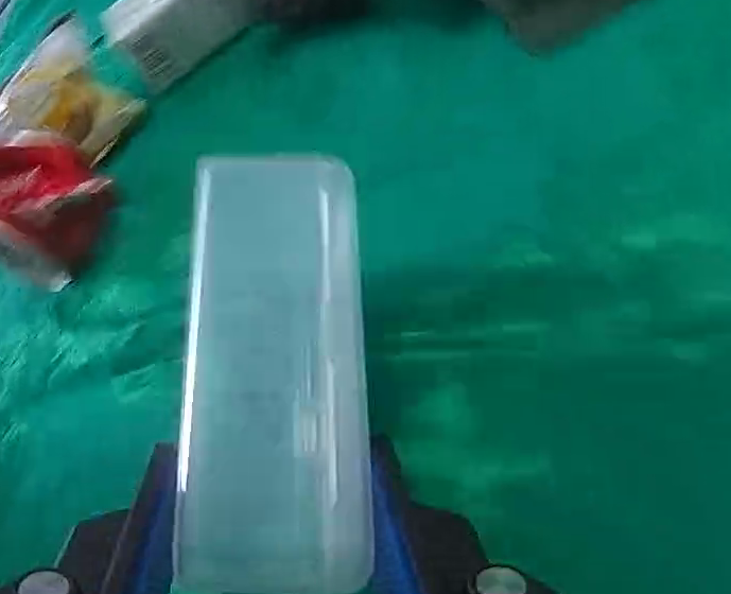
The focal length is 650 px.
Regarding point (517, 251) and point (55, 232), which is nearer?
point (517, 251)

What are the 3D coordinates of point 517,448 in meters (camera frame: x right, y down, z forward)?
(0.034, 0.033, 0.139)

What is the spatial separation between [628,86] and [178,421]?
0.166 meters

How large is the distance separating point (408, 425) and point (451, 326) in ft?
0.089

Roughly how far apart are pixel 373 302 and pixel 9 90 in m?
0.236

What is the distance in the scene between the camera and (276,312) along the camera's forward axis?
12.1cm

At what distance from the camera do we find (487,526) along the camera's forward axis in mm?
133

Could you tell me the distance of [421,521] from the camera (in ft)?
0.310

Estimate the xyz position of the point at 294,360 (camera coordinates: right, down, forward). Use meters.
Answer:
(-0.013, 0.011, 0.116)

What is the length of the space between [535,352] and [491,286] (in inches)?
0.88

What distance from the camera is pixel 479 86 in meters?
0.202

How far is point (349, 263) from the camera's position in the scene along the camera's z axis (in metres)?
0.133

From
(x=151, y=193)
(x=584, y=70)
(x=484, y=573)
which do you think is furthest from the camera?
(x=151, y=193)

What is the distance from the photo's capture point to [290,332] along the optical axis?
0.119 m

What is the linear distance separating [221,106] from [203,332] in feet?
0.586

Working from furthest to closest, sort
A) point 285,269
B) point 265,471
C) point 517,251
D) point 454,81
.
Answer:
1. point 454,81
2. point 517,251
3. point 285,269
4. point 265,471

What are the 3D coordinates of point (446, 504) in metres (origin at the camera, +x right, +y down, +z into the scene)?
(0.019, 0.045, 0.139)

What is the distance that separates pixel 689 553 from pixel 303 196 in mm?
110

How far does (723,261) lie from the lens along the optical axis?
0.136m

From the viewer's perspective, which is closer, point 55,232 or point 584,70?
point 584,70

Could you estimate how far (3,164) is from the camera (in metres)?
0.244

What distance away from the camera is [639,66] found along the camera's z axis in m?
0.175
